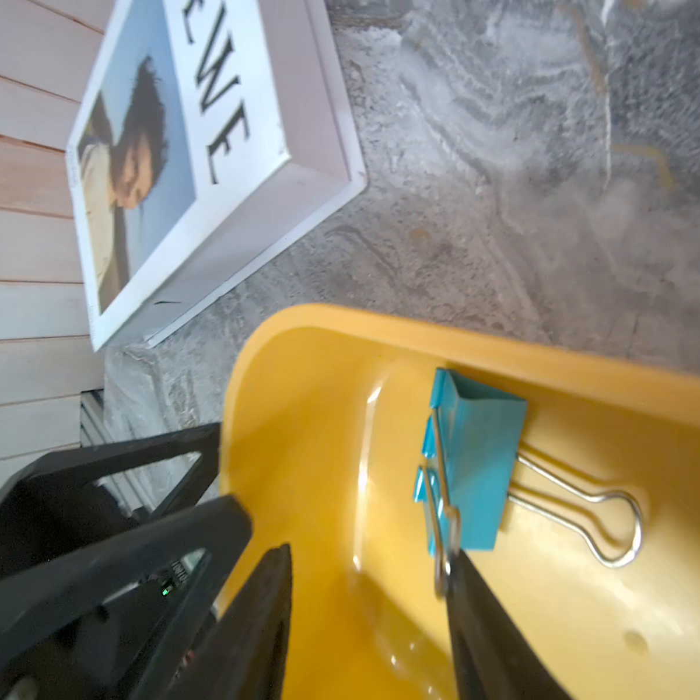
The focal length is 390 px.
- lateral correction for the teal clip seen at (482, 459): Right.
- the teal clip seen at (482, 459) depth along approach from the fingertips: 2.9 centimeters.
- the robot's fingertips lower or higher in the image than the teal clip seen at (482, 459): Lower.
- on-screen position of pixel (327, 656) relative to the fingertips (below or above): Below.
